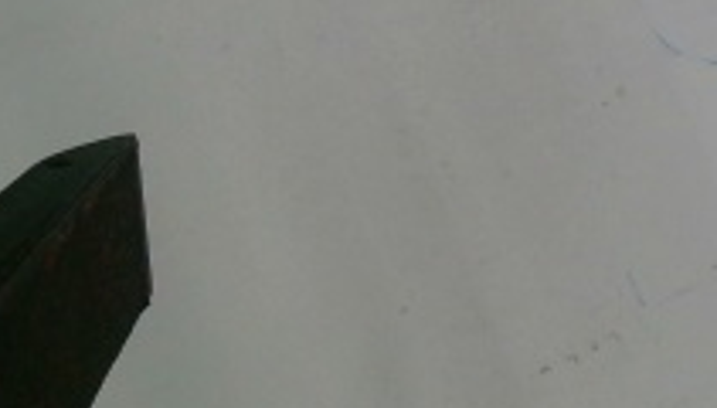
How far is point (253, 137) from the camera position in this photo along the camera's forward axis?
28.7 cm

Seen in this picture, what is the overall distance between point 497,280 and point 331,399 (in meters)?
0.076

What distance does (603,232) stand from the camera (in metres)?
0.286

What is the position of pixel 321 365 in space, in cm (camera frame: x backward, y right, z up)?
(-28.1, -1.3, -5.9)

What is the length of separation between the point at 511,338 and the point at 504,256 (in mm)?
30

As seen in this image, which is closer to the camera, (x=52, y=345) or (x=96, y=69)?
(x=52, y=345)

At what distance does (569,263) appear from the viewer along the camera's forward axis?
28.5 centimetres

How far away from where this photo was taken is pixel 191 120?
0.288m

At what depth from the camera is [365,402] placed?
0.280 m

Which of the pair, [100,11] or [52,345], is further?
[100,11]

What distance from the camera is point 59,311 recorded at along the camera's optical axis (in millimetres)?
76

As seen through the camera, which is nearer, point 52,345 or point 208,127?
point 52,345

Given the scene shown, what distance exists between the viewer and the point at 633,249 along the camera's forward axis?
0.286m

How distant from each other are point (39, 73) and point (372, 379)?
0.174 metres

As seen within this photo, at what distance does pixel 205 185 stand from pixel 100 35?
0.074m

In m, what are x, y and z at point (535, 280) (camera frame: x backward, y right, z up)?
(-0.284, 0.068, -0.029)

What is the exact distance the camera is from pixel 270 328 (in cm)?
28.2

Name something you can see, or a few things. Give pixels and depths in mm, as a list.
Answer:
- white sheet (429, 62): 290 mm
